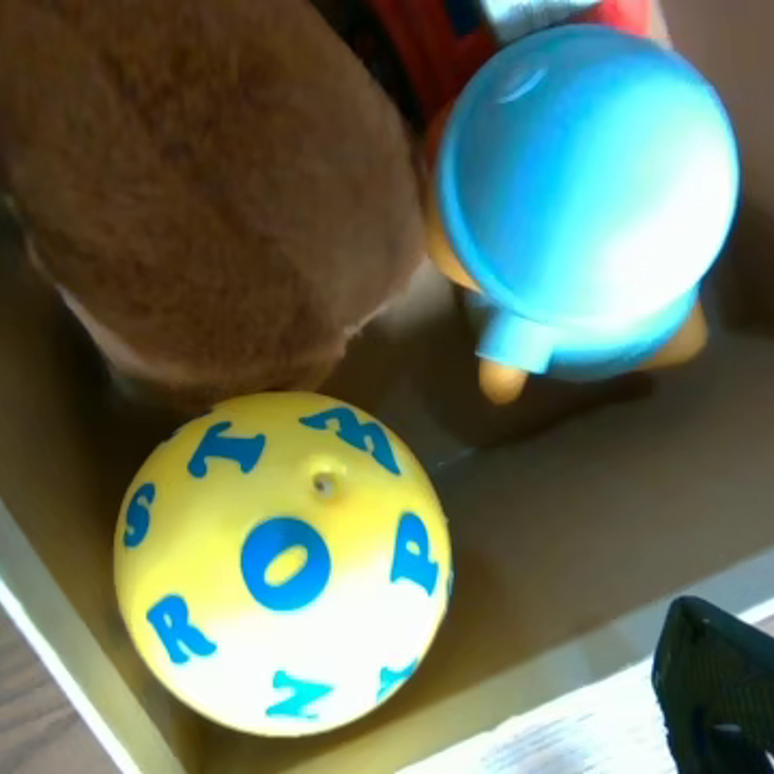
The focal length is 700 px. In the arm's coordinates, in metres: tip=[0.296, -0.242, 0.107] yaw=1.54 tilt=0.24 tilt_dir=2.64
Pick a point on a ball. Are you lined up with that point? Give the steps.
Ball: at (287, 577)
Spot straight below the gripper: (296, 587)
Offset right in the picture ≈ -0.002 m
Offset up in the picture ≈ 0.001 m
Picture right, in the arm's axes = (cos(yaw), sin(yaw)) = (cos(1.54), sin(1.54)) = (0.031, 1.000)
Picture up, in the arm's axes = (-sin(yaw), cos(yaw)) = (-1.000, 0.031)
Move = offset right × picture right + offset up × picture up = -0.002 × (0.031, 1.000) + 0.001 × (-1.000, 0.031) = (-0.001, -0.002) m
New position = tip + move = (0.296, -0.242) + (-0.001, -0.002) = (0.295, -0.244) m
Distance to move = √((-0.001)² + (-0.002)²) = 0.002 m
Lined up (within 0.02 m)? 0.002 < 0.02, so yes
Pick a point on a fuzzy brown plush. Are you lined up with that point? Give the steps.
Fuzzy brown plush: at (185, 132)
Spot straight below the gripper: (296, 587)
Offset right in the picture ≈ -0.016 m
Offset up in the picture ≈ 0.068 m
Picture right, in the arm's axes = (cos(yaw), sin(yaw)) = (cos(1.54), sin(1.54)) = (0.031, 1.000)
Picture up, in the arm's axes = (-sin(yaw), cos(yaw)) = (-1.000, 0.031)
Move = offset right × picture right + offset up × picture up = -0.016 × (0.031, 1.000) + 0.068 × (-1.000, 0.031) = (-0.068, -0.014) m
New position = tip + move = (0.296, -0.242) + (-0.068, -0.014) = (0.228, -0.256) m
Distance to move = √((-0.068)² + (-0.014)²) = 0.069 m
Lined up (within 0.02 m)? 0.069 ≥ 0.02, so no
